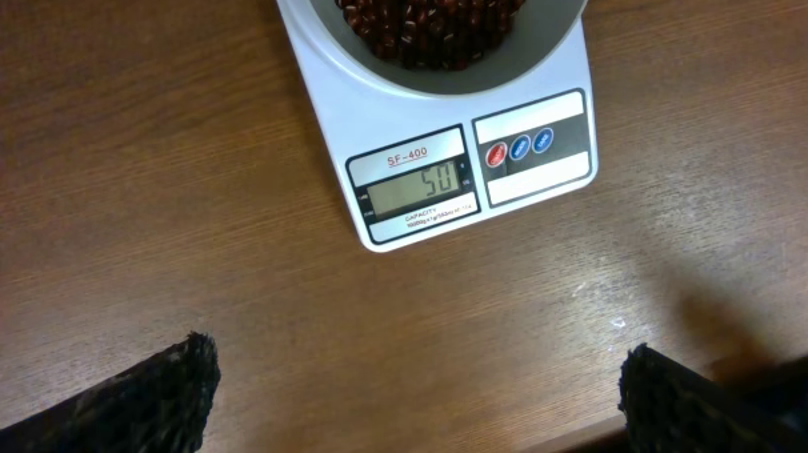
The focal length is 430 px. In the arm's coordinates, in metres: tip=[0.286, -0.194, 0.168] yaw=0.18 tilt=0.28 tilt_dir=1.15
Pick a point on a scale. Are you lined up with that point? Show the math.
Scale: at (460, 145)
Where the gripper would land: (380, 211)
Gap right in the image ≈ 0.044 m
Gap up in the image ≈ 0.038 m
Image right, in the arm's axes = (cos(yaw), sin(yaw)) = (cos(0.18), sin(0.18)) = (0.984, 0.179)
Image up, in the arm's axes = (-sin(yaw), cos(yaw)) = (-0.179, 0.984)
Move = gap right * image right + gap up * image up = 0.044 * (0.984, 0.179) + 0.038 * (-0.179, 0.984) = (0.036, 0.045) m
Target = tip + move = (0.286, -0.194) + (0.036, 0.045) = (0.322, -0.149) m
Distance to move = sqrt(0.036^2 + 0.045^2) = 0.058 m
Lined up (within 0.02 m)? 0.058 >= 0.02, so no
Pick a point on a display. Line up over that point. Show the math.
Display: at (419, 187)
Where the gripper would land: (380, 211)
Gap right in the image ≈ 0.022 m
Gap up in the image ≈ 0.014 m
Image right, in the arm's axes = (cos(yaw), sin(yaw)) = (cos(0.18), sin(0.18)) = (0.984, 0.179)
Image up, in the arm's axes = (-sin(yaw), cos(yaw)) = (-0.179, 0.984)
Move = gap right * image right + gap up * image up = 0.022 * (0.984, 0.179) + 0.014 * (-0.179, 0.984) = (0.019, 0.018) m
Target = tip + move = (0.286, -0.194) + (0.019, 0.018) = (0.305, -0.176) m
Distance to move = sqrt(0.019^2 + 0.018^2) = 0.026 m
Lined up already (within 0.02 m)? 0.026 >= 0.02, so no
